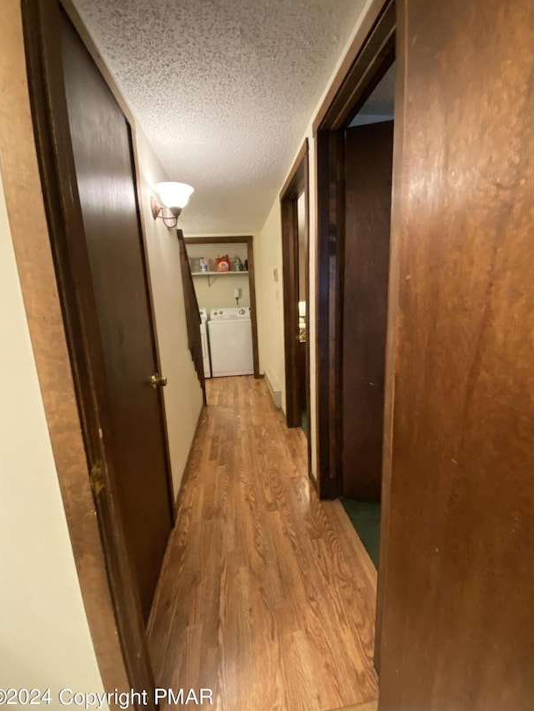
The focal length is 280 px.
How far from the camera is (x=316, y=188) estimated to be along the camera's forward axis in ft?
4.79

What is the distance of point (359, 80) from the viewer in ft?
3.39

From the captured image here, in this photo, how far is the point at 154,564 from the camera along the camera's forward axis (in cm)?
128

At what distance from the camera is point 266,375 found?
4.05m

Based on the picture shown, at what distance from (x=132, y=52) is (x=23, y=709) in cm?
203

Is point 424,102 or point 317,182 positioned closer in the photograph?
point 424,102

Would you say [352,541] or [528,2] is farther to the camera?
[352,541]

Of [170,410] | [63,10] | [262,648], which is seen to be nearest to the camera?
[63,10]

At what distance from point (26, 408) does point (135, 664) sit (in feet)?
2.57

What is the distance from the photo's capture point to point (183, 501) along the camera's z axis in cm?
186

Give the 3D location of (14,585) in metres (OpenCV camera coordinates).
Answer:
(-0.60, 0.54, 0.67)

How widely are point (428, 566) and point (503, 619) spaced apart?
0.59 feet

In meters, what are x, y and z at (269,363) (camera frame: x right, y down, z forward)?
(0.04, 0.11, 3.84)

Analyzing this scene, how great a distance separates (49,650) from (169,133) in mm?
2116

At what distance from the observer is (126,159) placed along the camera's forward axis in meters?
1.25

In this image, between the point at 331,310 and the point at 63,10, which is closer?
the point at 63,10

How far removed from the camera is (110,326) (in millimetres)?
937

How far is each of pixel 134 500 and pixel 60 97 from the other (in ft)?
3.89

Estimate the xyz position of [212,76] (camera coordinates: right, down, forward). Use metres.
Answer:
(-0.21, -1.10, 1.13)

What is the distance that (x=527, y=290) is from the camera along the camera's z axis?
376 millimetres

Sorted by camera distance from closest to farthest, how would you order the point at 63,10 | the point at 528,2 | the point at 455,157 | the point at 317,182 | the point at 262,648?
the point at 528,2, the point at 455,157, the point at 63,10, the point at 262,648, the point at 317,182

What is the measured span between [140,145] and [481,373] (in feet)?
5.92

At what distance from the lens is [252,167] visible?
201cm
